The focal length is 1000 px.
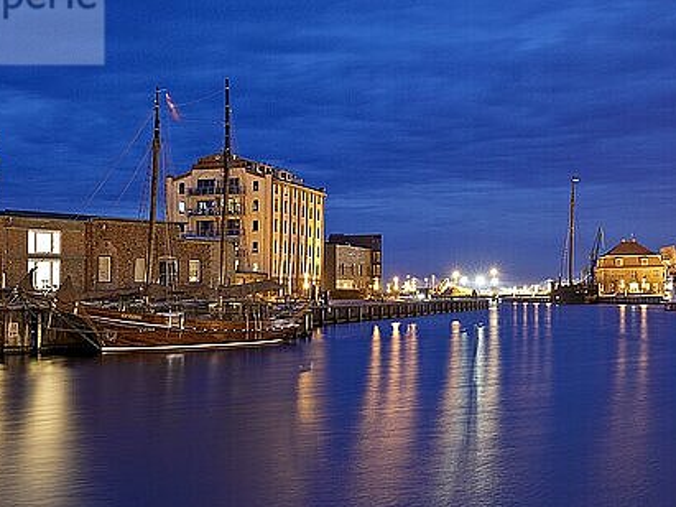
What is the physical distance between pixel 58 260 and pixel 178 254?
500 inches

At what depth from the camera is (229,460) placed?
24767 millimetres

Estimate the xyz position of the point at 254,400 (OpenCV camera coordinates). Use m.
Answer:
(-3.11, 5.46, 37.03)

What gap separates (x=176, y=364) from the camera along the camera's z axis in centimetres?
5232

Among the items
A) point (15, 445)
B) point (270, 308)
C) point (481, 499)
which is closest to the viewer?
point (481, 499)

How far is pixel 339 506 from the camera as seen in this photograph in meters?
19.9

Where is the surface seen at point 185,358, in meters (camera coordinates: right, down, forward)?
(-8.70, 5.94, 56.88)

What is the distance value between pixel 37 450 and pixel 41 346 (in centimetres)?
3125

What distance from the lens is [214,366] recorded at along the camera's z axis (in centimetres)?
5185

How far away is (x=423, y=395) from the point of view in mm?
39358

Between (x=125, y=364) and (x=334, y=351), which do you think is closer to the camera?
(x=125, y=364)

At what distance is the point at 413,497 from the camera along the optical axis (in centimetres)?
2050

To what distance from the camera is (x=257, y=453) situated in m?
25.8

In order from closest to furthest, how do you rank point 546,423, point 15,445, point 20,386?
point 15,445 → point 546,423 → point 20,386

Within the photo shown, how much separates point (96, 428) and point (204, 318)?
34997 millimetres

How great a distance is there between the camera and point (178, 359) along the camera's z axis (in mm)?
55508

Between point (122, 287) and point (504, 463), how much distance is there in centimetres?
4257

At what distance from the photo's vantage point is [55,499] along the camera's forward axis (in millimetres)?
20196

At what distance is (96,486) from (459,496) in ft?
25.6

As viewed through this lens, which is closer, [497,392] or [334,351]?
[497,392]

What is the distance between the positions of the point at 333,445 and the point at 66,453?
6.97 meters

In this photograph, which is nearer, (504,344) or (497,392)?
(497,392)

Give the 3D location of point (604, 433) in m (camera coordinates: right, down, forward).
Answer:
(7.89, 5.33, 29.41)
